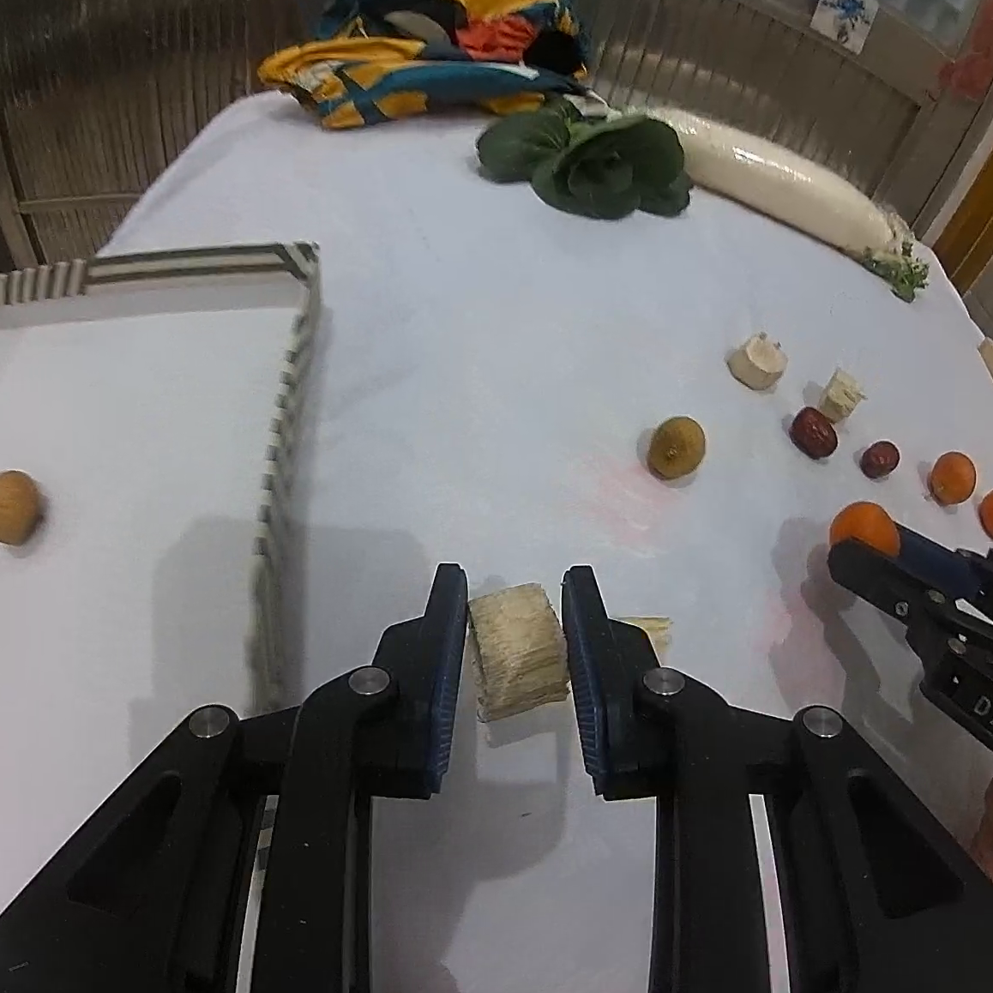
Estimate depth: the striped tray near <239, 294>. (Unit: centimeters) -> 21.0cm
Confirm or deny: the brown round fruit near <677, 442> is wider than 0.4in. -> Yes
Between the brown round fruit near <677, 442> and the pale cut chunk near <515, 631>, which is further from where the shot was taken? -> The brown round fruit
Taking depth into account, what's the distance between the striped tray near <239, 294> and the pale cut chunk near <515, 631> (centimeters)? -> 19.3cm
